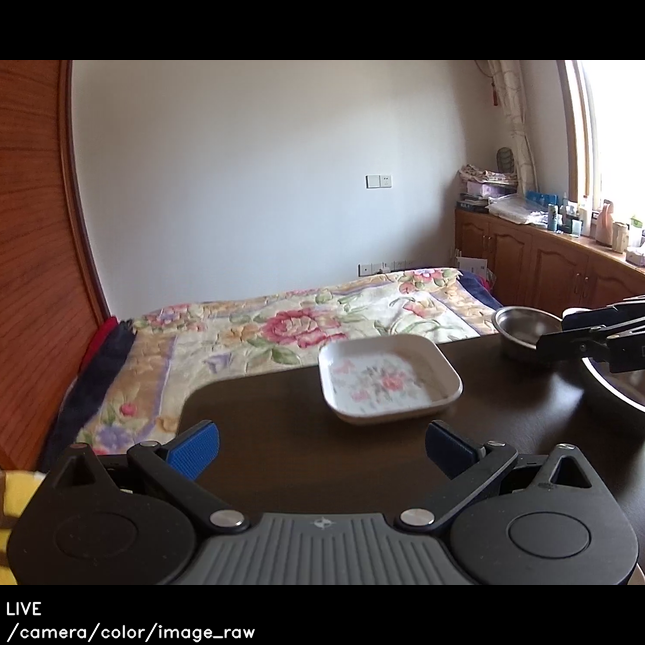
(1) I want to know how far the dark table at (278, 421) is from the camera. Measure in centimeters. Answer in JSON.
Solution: {"estimate_cm": 32.1}
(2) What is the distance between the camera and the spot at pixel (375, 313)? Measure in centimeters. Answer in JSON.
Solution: {"estimate_cm": 115.8}
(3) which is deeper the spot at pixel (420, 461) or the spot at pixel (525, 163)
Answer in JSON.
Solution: {"estimate": "spot at pixel (525, 163)"}
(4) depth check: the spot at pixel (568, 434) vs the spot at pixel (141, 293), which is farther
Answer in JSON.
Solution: {"estimate": "spot at pixel (141, 293)"}
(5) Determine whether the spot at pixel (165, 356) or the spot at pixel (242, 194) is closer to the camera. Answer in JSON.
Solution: {"estimate": "spot at pixel (165, 356)"}
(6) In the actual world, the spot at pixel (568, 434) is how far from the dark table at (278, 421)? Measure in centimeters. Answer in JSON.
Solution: {"estimate_cm": 31.2}
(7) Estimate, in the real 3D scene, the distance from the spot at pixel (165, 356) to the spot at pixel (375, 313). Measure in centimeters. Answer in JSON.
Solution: {"estimate_cm": 72.9}
